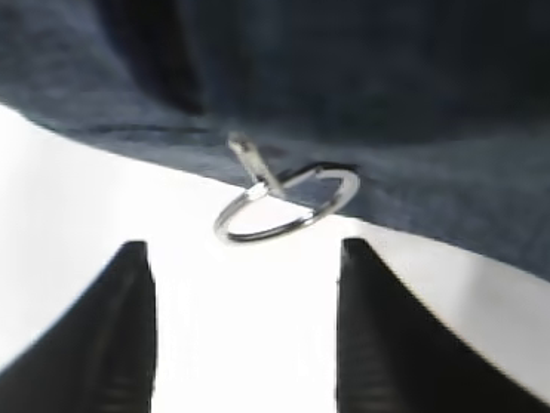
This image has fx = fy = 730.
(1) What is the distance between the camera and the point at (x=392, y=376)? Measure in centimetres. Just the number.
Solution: 8.6
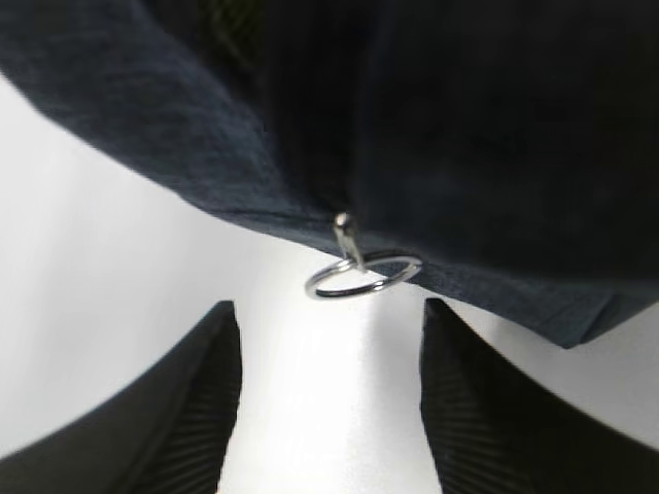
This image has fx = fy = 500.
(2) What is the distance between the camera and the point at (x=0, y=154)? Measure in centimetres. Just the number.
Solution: 26.8
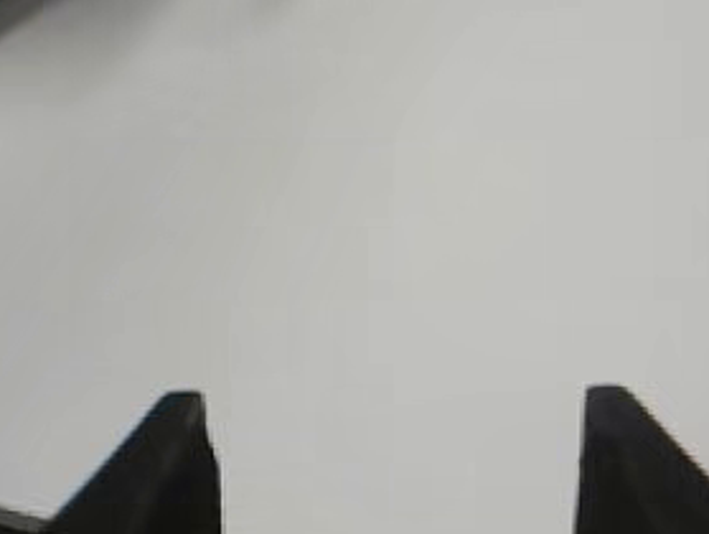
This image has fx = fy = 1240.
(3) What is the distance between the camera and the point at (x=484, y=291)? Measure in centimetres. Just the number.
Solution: 37.7
